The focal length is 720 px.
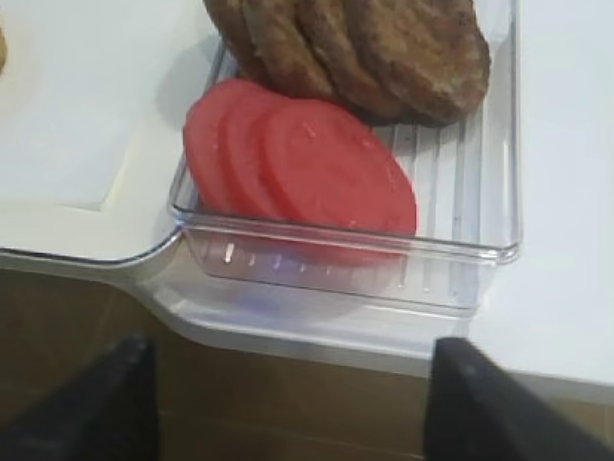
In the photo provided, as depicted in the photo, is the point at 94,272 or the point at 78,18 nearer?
the point at 94,272

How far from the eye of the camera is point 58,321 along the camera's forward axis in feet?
4.013

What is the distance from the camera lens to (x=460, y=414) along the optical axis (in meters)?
0.101

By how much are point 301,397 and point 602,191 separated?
34.89 inches

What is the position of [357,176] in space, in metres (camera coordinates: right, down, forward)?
(0.022, -0.023, 0.312)

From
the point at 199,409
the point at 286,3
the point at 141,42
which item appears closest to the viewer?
the point at 286,3

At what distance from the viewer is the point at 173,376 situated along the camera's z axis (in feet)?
3.901

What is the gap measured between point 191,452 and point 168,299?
876mm

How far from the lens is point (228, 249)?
293 millimetres

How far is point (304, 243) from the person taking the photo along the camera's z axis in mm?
274

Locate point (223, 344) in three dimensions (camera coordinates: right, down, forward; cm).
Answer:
(-3.5, 4.8, 30.5)

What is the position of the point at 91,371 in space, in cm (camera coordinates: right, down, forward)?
(-3.1, 2.0, 10.2)

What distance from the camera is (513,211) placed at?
0.962 feet

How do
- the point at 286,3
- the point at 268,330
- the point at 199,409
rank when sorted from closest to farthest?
the point at 268,330
the point at 286,3
the point at 199,409

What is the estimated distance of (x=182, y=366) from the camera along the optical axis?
1.200 meters

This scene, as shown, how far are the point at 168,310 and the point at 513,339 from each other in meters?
0.142

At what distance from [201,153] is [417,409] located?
0.949 m

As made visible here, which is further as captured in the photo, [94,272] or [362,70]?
[362,70]

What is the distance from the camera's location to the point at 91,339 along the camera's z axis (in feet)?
3.939

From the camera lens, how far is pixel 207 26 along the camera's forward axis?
16.09 inches

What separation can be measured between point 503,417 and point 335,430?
1083 millimetres

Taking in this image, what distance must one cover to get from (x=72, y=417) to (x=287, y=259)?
20.5cm

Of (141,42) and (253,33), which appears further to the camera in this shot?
(141,42)
